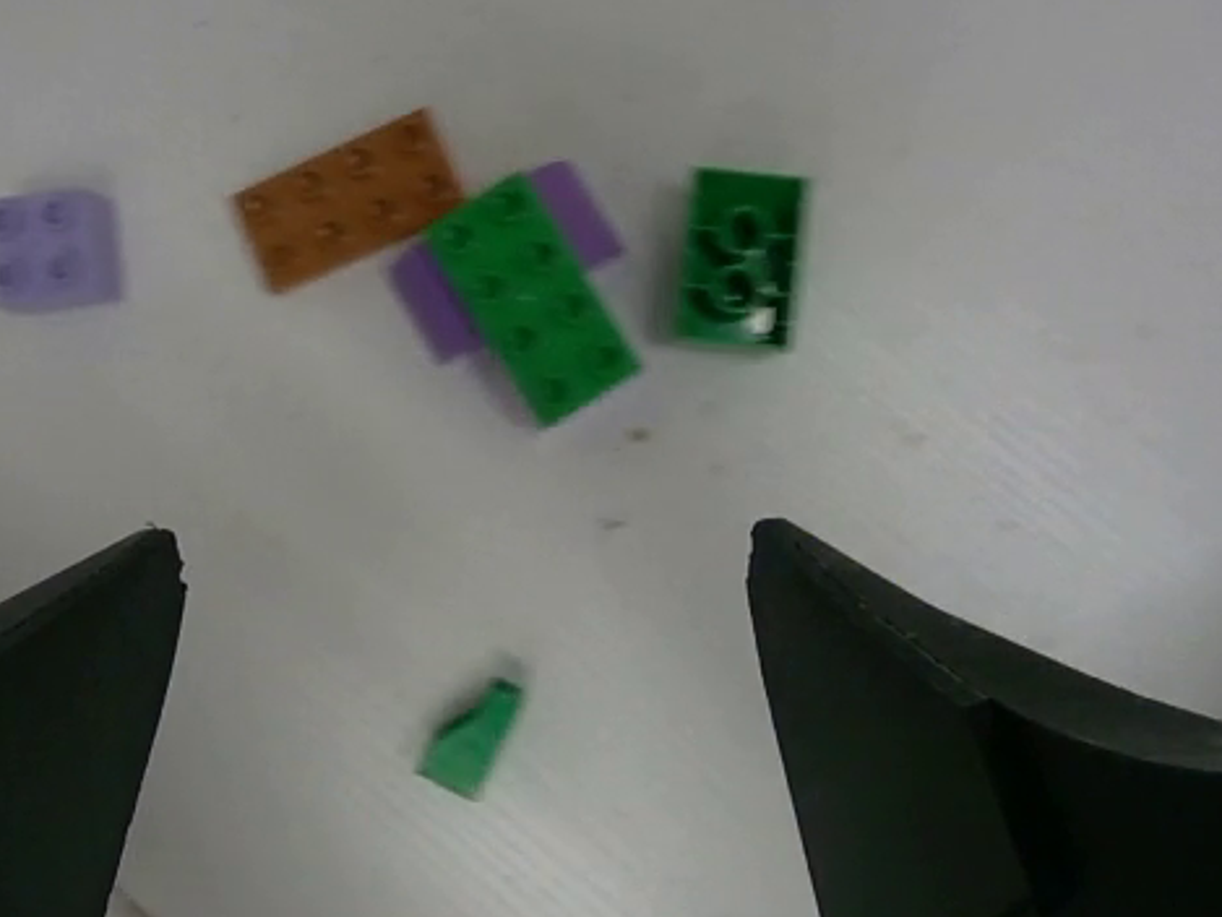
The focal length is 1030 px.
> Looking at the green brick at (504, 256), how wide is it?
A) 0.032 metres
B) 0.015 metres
A) 0.032 metres
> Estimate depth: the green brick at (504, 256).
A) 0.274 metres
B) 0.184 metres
A) 0.274 metres
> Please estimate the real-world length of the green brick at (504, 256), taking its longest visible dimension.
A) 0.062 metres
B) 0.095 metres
A) 0.062 metres
